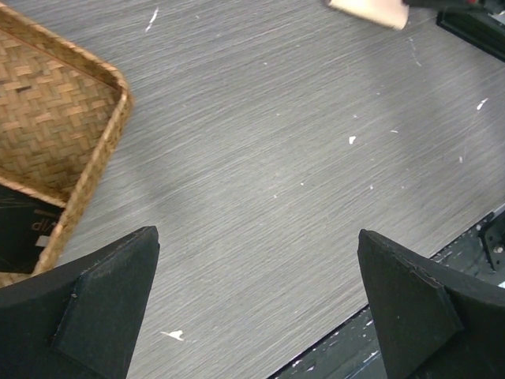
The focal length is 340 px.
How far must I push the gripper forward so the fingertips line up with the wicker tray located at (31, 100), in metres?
0.148
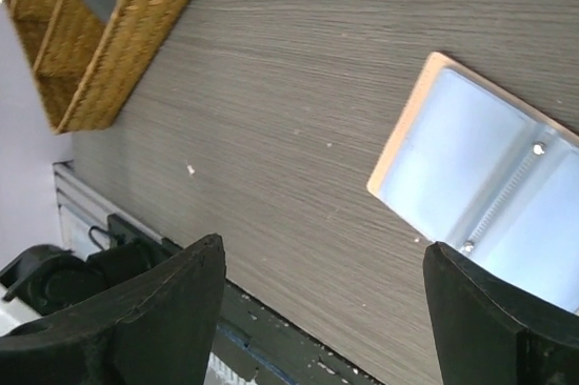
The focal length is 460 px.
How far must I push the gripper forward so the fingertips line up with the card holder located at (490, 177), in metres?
0.084
